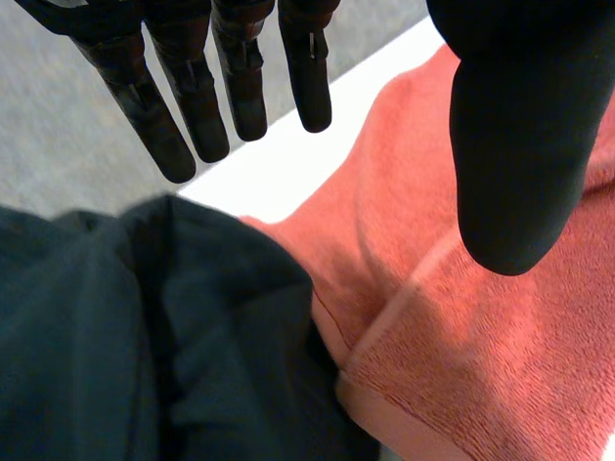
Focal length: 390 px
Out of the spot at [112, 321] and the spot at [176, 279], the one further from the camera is the spot at [176, 279].
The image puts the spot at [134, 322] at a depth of 15 cm.
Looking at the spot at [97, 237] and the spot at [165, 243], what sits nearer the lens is the spot at [97, 237].
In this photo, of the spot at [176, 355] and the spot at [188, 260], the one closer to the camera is the spot at [176, 355].
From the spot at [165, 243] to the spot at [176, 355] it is 6 cm.
